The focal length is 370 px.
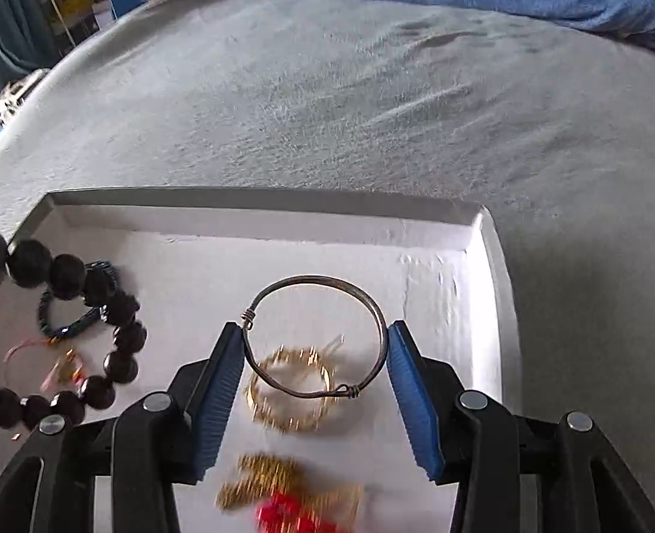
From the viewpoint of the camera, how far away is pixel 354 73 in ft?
1.092

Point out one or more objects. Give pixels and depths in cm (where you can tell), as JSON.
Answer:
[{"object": "thin metal bangle", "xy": [316, 335]}, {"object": "blue-black bracelet", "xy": [69, 311]}, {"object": "tray", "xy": [435, 246], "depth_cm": 18.8}, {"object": "grey bed", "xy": [376, 102], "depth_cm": 29.9}, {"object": "gold bracelet", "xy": [286, 424]}, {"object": "pink cord bracelet", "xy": [42, 359]}]

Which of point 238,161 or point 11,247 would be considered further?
point 238,161

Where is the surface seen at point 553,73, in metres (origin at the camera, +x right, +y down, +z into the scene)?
(0.276, -0.224, 0.332)

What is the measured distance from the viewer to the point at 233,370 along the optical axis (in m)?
0.108

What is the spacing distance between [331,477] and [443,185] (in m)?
0.188

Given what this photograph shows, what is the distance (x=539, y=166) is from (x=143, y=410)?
28.3cm

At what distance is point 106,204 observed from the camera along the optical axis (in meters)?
0.211

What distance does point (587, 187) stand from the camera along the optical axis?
8.71 inches

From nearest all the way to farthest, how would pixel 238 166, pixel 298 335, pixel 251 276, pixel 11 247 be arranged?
1. pixel 11 247
2. pixel 298 335
3. pixel 251 276
4. pixel 238 166

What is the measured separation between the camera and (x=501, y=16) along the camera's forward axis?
1.581ft

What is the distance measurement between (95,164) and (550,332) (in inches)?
15.08

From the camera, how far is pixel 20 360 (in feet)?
0.559

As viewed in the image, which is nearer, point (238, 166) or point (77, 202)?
point (77, 202)

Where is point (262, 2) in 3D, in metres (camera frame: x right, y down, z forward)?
(-0.122, -0.512, 0.573)

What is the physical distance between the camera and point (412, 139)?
0.265 m

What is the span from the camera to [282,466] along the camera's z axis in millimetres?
135

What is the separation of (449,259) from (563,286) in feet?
0.237
